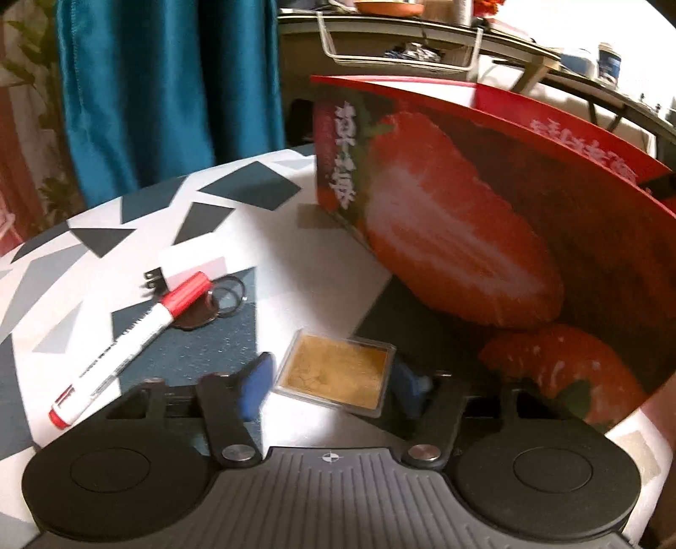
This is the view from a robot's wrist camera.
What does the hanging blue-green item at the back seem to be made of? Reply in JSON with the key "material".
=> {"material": "fabric"}
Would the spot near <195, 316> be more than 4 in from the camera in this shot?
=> Yep
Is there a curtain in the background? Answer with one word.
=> Yes
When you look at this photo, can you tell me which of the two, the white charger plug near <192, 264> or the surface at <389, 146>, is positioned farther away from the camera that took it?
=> The white charger plug near <192, 264>
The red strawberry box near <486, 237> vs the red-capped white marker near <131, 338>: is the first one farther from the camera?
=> Nope
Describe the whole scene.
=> A black and grey gripper reaches over a table covered in a white, grey and dark geometric pattern. On the table are a white marker with a red cap, a small white plug, a dark round item with a ring, a flat tan square with a clear edge, and a large red box with strawberry pictures. Behind it are a teal curtain and a cluttered counter or shelf.
